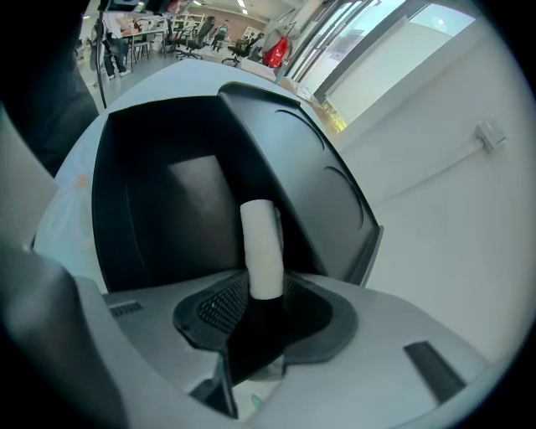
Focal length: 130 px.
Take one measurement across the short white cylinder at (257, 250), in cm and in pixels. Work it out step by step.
Actual span ≈ 2.9 cm
Edge pixels: (245, 252), (280, 247)
Span in pixels = √((280 - 245)² + (252 - 247)²) = 35 px
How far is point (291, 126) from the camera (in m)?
0.14
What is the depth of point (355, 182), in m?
0.16
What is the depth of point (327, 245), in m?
0.10
